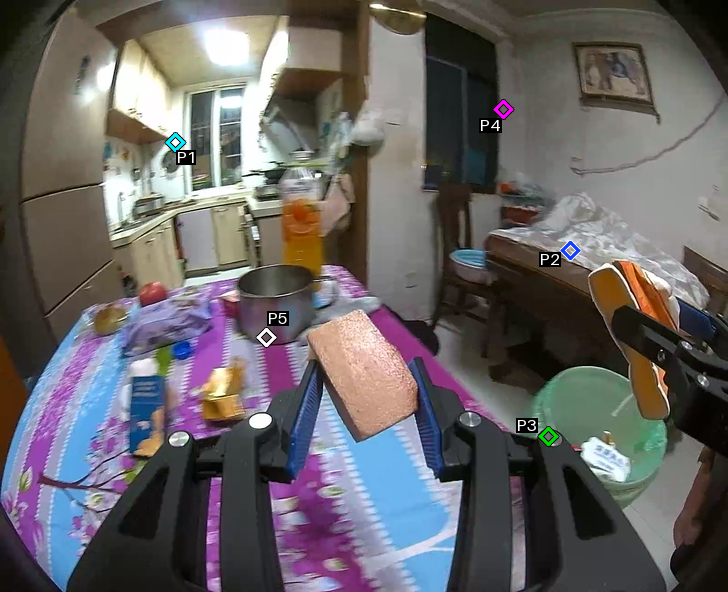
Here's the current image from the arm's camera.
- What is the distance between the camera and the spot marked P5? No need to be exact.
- The distance between the lens and the spot marked P5 is 42 cm.
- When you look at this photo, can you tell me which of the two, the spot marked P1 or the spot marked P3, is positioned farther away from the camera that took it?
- Between the spot marked P1 and the spot marked P3, the one lying at greater depth is the spot marked P1.
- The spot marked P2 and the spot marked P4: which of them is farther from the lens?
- Ranking the spot marked P2 and the spot marked P4 by depth, the farther comes out as the spot marked P4.
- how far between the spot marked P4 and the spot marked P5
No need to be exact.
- The direct distance between the spot marked P4 and the spot marked P5 works out to 236 cm.
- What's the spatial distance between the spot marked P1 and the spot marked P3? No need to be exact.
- Measured in 3D, the distance from the spot marked P1 to the spot marked P3 is 374 cm.
